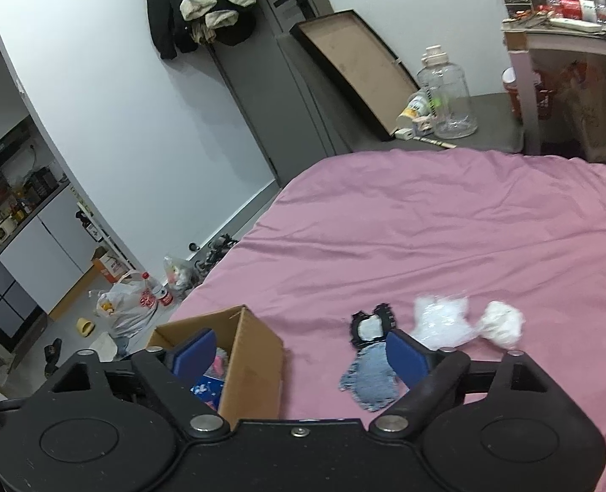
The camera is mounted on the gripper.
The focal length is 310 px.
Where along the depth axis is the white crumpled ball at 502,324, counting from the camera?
~237 millimetres
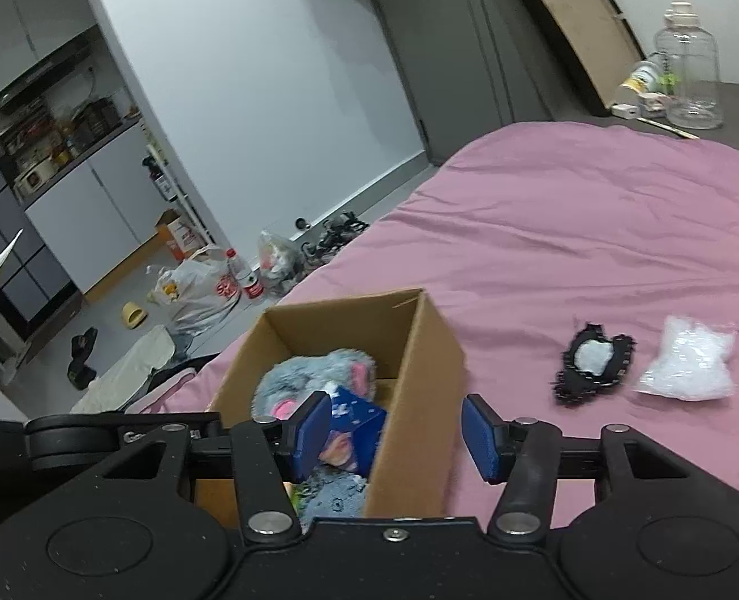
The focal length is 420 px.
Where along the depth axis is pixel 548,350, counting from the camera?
~316 millimetres
